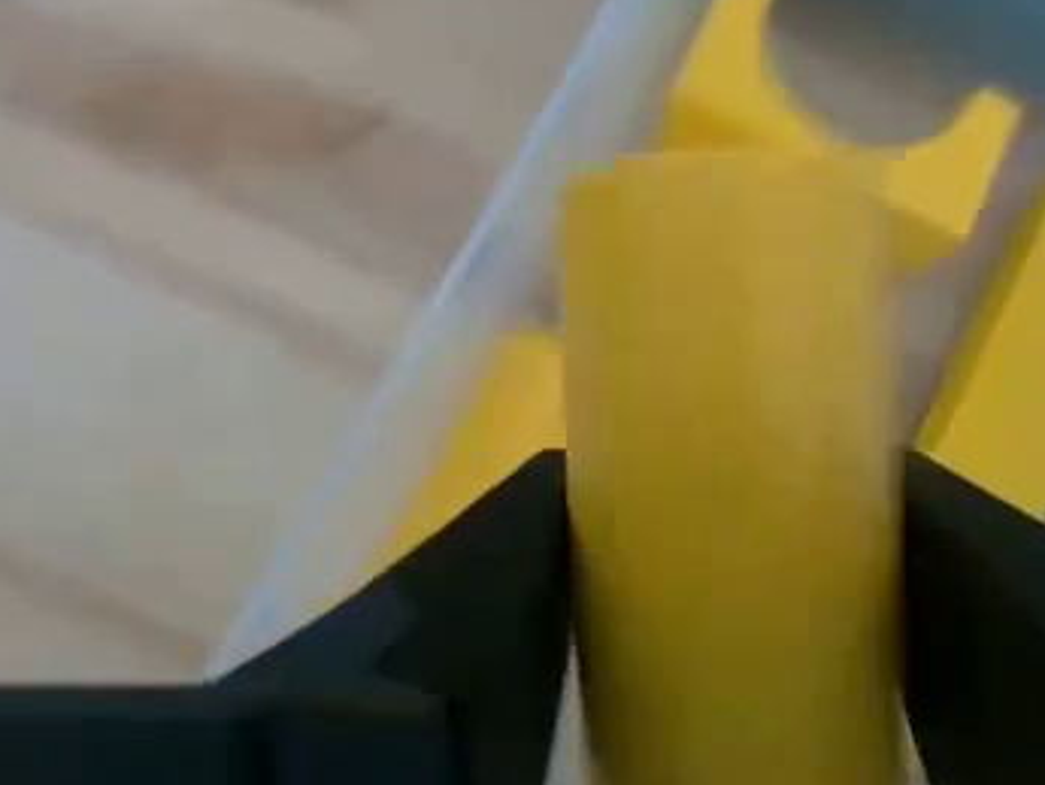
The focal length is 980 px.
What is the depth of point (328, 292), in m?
0.197
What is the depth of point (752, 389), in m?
0.082
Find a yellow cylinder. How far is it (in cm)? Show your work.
Location: (725, 243)
Endpoints: (575, 514), (896, 502)
Apparent span = √((896 - 575)² + (514 - 502)²) = 321 px
Physical span ≈ 2.9 cm
Depth = focal length · physical span / apparent span = 980 · 2.9 / 321 = 8.9 cm
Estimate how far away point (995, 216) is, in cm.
20.9
